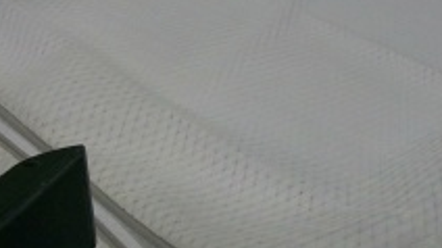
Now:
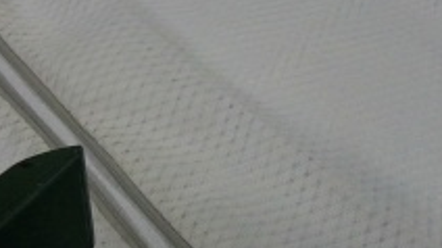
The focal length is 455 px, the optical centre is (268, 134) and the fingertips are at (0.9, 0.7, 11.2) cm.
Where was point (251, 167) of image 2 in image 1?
[190, 162]
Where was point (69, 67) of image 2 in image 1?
[32, 97]
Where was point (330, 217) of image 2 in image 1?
[257, 193]
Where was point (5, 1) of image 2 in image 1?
out of view
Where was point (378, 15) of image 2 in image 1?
[291, 42]
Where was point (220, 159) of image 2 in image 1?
[165, 158]
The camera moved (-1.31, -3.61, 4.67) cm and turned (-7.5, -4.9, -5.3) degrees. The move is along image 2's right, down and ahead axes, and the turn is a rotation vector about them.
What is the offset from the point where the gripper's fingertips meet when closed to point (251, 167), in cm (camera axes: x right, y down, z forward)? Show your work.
In image 1: (190, 162)
Lens distortion: small
With the camera's turn undone = (190, 162) rotated by (7.5, 4.9, 5.3) degrees = (230, 97)
Shift in y = 97 - 167 = -70 px
Pixels from centre = 97 - 134 = -37 px
Depth = (focal length * move down - pixels from centre * move ahead) / shift = (455 * (-3.61) - (-37) * 4.67) / (-70) = (-1642.55 - (-172.79)) / (-70) = -1469.76 / (-70) = 21.0 cm
Right of the camera = (x - centre x) * depth / focal length = (251 - 268) * 21.0 / 455 = -0.8 cm
Down from the camera = (y - centre y) * depth / focal length = (167 - 134) * 21.0 / 455 = 1.5 cm
Offset = (right, down, depth) - fingertips = (-0.8, 1.5, 21.0) - (0.9, 0.7, 11.2) = (-1.7, 0.8, 9.8) cm
Is that point where the fingertips would close? no
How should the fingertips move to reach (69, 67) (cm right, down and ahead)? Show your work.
In image 1: (32, 97)
Lens distortion: small
With the camera's turn undone = (32, 97) rotated by (7.5, 4.9, 5.3) degrees = (82, 19)
Shift in y = 19 - 67 = -48 px
Pixels from centre = 19 - 134 = -115 px
Depth = (focal length * move down - pixels from centre * move ahead) / shift = (455 * (-3.61) - (-115) * 4.67) / (-48) = (-1642.55 - (-537.05)) / (-48) = -1105.5 / (-48) = 23.0 cm
Right of the camera = (x - centre x) * depth / focal length = (69 - 268) * 23.0 / 455 = -10.1 cm
Down from the camera = (y - centre y) * depth / focal length = (67 - 134) * 23.0 / 455 = -3.4 cm
Offset = (right, down, depth) - fingertips = (-10.1, -3.4, 23.0) - (0.9, 0.7, 11.2) = (-11.0, -4.1, 11.8) cm
Is that point where the fingertips would close? no
